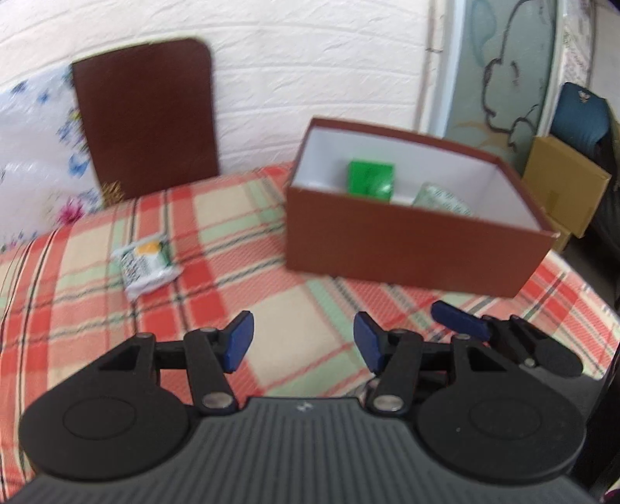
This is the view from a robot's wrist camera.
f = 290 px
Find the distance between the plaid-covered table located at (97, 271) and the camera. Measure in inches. 10.9
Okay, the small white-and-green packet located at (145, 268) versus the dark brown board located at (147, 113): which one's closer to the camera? small white-and-green packet
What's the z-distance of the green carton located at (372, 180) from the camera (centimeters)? 36.3
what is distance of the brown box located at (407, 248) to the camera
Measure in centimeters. 24.6
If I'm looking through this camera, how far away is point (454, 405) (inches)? 2.1
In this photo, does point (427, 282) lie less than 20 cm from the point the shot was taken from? No.
